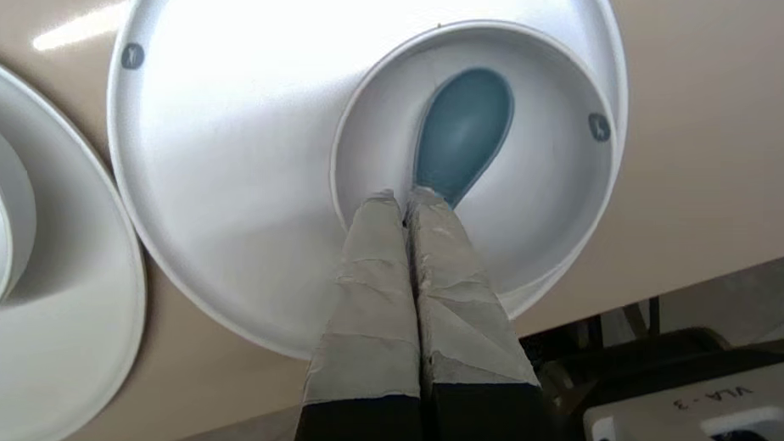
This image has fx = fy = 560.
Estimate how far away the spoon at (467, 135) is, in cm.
25.6
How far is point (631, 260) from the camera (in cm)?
31.1
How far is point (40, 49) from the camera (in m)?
0.253
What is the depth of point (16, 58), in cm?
25.4
